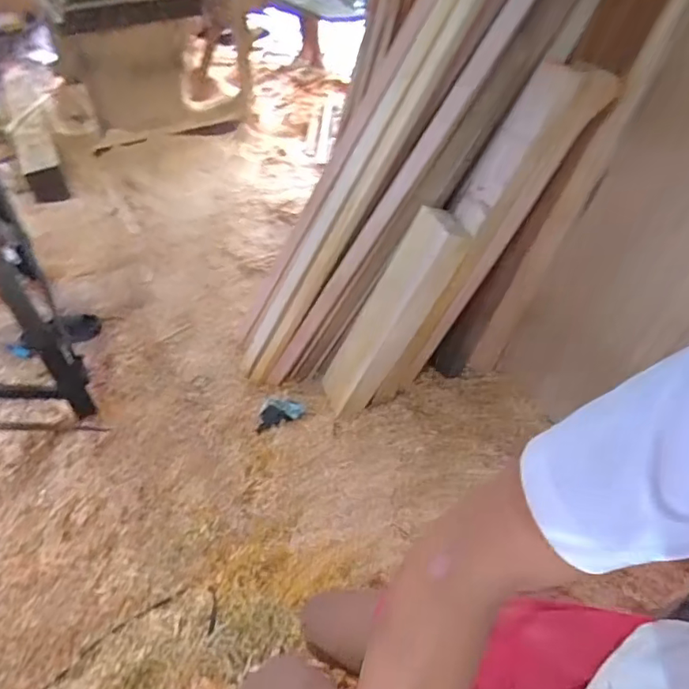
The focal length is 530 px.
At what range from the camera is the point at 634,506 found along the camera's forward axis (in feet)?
0.886

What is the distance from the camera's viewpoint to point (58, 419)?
170.0 centimetres

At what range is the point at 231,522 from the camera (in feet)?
4.404

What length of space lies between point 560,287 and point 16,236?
1.545 metres

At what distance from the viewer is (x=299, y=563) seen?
119.3cm

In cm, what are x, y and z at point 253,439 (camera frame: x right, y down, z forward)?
(-27.1, 28.3, 158.2)

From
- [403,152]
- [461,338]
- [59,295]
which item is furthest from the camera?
[59,295]

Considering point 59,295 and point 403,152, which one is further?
point 59,295

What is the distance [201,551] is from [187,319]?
967 millimetres

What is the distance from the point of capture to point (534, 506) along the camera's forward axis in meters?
0.297

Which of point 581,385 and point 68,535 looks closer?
point 68,535

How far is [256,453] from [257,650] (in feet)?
1.894

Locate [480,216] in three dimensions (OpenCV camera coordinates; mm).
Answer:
(370, -348, 1444)

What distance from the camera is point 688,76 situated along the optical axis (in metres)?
1.256

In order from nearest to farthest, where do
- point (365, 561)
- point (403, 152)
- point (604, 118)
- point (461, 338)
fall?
1. point (365, 561)
2. point (604, 118)
3. point (403, 152)
4. point (461, 338)

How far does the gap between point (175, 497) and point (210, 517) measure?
14.7 cm

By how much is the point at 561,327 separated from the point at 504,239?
0.961 feet

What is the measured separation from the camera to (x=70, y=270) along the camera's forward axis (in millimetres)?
2087

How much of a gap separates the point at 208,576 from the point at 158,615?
0.403 ft

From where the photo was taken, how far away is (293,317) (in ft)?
5.919

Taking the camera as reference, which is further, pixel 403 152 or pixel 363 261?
pixel 363 261

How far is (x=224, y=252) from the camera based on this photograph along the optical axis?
2248mm

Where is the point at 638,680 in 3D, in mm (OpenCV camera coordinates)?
(254, 291, 461)
